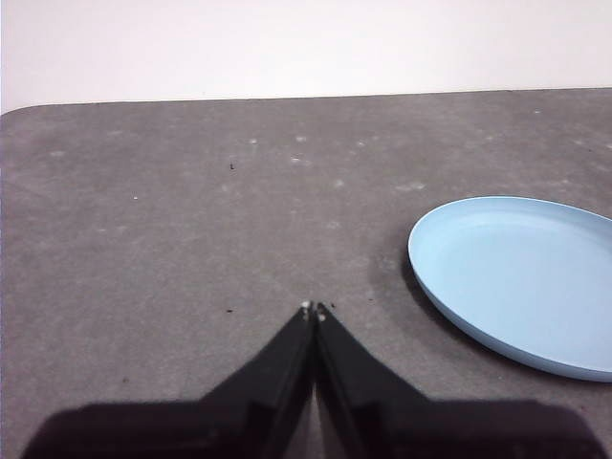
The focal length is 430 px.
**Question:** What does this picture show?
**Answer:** A light blue plate rests on a dark, speckled grey-brown surface in front of a pale background, with dark gripper fingers at the bottom edge.

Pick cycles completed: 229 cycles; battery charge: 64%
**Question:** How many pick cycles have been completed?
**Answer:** 229 pick cycles have been completed.

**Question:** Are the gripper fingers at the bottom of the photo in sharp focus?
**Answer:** No, they look blurry.

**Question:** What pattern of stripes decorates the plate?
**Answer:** The plate has no stripes; it is plain light blue.

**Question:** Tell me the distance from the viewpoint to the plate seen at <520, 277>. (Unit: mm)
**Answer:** 332 millimetres.

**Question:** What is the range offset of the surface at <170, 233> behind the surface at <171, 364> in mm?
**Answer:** 119 millimetres.

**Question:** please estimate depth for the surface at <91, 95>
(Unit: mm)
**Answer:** 688 millimetres.

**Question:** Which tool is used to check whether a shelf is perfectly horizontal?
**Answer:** A spirit level

